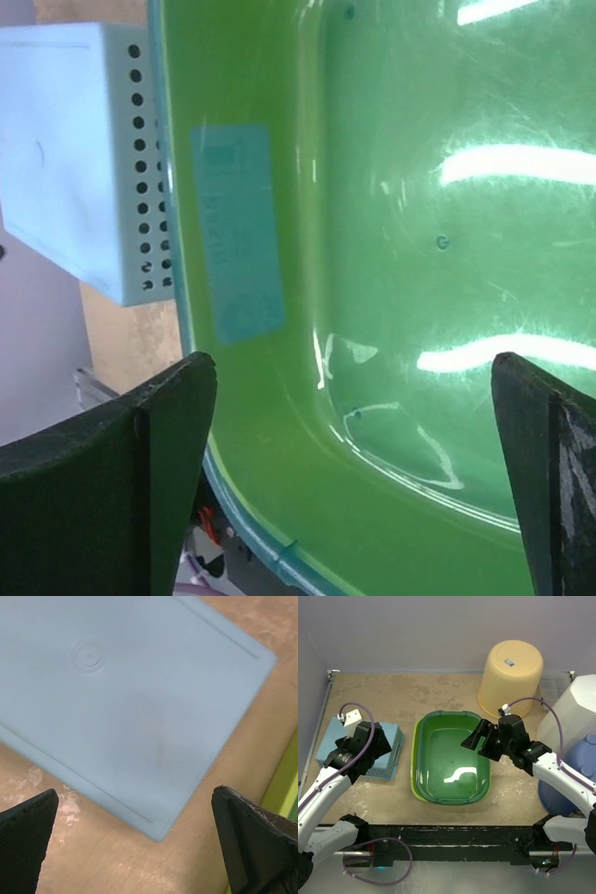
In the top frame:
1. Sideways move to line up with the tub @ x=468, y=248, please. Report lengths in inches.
2.3 inches to the right, roughly.
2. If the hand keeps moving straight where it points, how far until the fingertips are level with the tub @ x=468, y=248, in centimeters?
Something like 11.4 centimeters.
